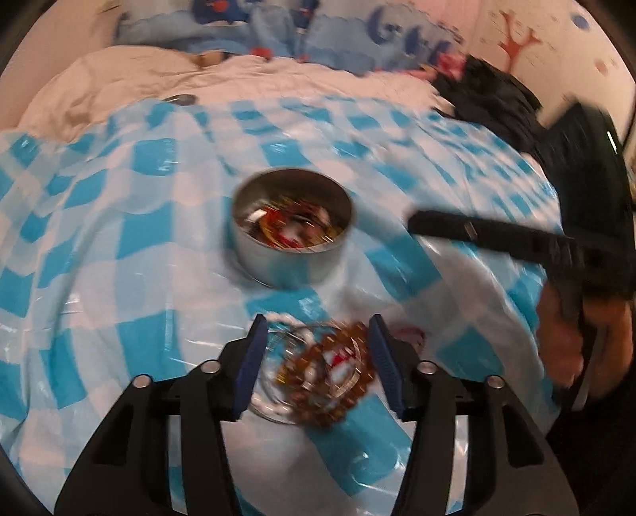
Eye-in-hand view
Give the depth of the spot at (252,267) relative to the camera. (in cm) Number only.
18.5
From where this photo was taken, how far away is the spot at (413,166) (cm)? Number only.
30.2
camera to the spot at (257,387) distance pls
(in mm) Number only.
144
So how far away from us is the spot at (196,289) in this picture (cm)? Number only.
17.2
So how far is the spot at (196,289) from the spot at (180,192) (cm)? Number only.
10.9
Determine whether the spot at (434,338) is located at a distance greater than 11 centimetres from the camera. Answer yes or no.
Yes
